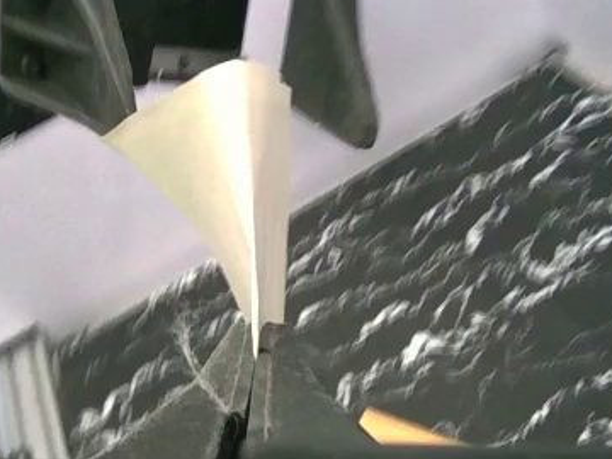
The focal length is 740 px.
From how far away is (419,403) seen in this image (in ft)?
2.158

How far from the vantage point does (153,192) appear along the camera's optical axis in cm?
85.2

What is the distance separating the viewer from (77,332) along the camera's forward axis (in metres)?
0.908

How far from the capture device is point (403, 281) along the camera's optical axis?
758 mm

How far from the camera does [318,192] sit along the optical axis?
895mm

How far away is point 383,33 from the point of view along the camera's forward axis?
857mm

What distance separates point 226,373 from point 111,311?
81.3 centimetres

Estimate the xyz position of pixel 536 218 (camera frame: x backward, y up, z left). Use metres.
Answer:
(-0.757, 0.011, -0.235)

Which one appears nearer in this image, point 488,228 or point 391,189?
point 488,228

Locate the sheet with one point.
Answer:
(230, 160)

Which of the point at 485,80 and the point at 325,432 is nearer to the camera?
the point at 325,432

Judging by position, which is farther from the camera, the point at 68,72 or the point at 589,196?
the point at 589,196

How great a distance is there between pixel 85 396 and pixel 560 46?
2.321ft

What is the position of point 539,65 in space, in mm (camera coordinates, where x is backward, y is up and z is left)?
(-914, 201, -287)

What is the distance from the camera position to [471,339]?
684 mm

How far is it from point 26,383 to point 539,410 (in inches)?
22.41

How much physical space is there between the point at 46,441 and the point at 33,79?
0.609 metres

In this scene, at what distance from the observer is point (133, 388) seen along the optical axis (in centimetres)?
78.3
